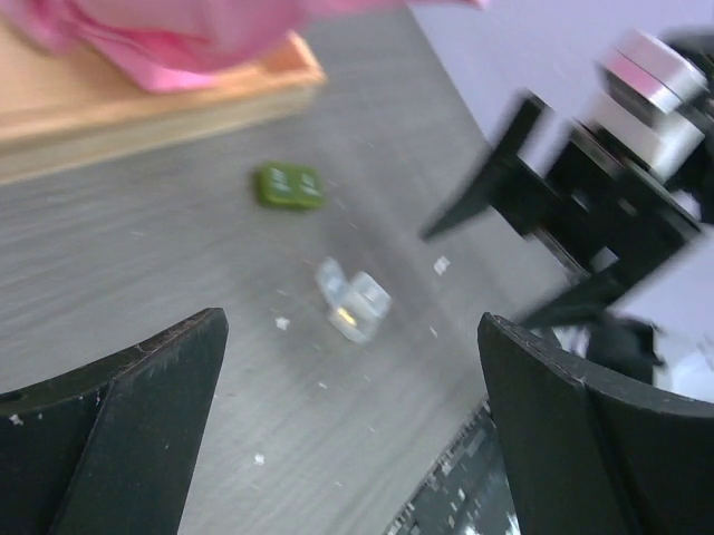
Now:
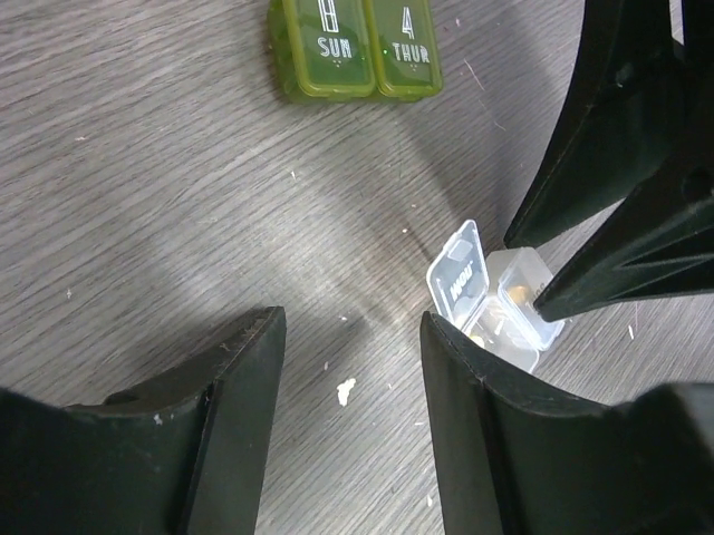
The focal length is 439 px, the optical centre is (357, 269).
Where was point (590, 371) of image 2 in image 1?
[409, 346]
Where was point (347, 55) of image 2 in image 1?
[287, 190]
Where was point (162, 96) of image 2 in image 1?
[216, 199]
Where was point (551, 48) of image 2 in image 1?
[379, 197]
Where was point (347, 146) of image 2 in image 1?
[285, 225]
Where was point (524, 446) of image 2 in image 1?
on the gripper
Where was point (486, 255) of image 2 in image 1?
[349, 279]
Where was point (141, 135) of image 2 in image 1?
[208, 211]
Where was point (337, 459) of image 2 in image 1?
[278, 351]
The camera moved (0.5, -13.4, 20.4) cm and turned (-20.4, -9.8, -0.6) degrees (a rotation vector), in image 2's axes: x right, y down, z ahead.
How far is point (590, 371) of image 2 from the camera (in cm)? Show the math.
In image 1: (409, 346)
Lens distortion: small
With the camera's turn undone = (409, 346) rotated by (20.4, 9.8, 0.6) degrees = (488, 189)
Parallax in y = 189 - 371 = -182 px
Pixels from centre = 189 - 269 = -80 px
Depth = (focal length * move down - pixels from centre * move ahead) / parallax = (439 * (-13.4) - (-80) * 20.4) / (-182) = (-5882.6 - (-1632)) / (-182) = -4250.6 / (-182) = 23.4 cm
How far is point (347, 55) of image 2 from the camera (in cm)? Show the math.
In image 1: (287, 190)
Lens distortion: small
With the camera's turn undone = (287, 190) rotated by (20.4, 9.8, 0.6) degrees = (361, 11)
Parallax in y = 11 - 55 = -44 px
Pixels from centre = 11 - 269 = -258 px
Depth = (focal length * move down - pixels from centre * move ahead) / parallax = (439 * (-13.4) - (-258) * 20.4) / (-44) = (-5882.6 - (-5263.2)) / (-44) = -619.4 / (-44) = 14.1 cm
